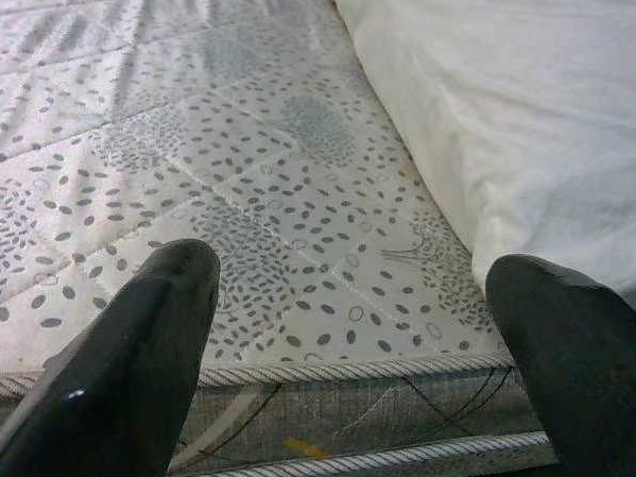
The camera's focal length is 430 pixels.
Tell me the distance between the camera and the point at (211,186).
~0.305 m
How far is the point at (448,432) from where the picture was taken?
~0.267 m
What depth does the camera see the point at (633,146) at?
~0.215 m
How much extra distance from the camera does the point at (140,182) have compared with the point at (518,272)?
~0.202 m
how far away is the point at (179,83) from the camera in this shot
~0.392 m
